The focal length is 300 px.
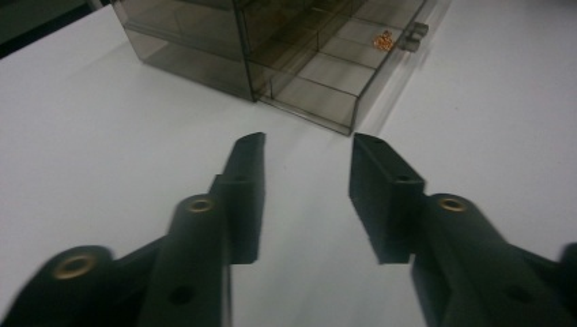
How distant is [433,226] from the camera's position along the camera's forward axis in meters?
0.069

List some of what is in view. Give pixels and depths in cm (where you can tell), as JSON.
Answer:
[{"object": "white table", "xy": [102, 136], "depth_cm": 21.3}, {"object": "smoky clear drawer box", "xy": [225, 47]}, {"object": "handle", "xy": [414, 33], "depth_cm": 24.3}]

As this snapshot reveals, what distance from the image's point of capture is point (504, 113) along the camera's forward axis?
20.2 centimetres

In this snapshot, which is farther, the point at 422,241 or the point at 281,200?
the point at 281,200

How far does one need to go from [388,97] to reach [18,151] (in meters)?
0.270

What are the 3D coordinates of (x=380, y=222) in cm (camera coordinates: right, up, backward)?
(2.6, -1.6, -8.2)

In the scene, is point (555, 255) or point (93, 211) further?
point (93, 211)

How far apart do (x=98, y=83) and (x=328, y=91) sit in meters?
0.206

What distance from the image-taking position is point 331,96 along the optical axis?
0.185 m

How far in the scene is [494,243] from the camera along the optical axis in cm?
6.1

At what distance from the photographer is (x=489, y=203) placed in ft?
0.521

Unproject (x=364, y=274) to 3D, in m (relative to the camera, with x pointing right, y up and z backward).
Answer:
(0.036, -0.052, -0.139)

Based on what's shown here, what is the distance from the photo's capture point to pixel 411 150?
186 millimetres

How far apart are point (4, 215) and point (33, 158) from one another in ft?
0.150

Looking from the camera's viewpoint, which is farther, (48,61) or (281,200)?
(48,61)

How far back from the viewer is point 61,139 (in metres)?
0.214

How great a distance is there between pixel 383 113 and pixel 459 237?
15.8cm

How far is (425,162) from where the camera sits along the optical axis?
17.9cm
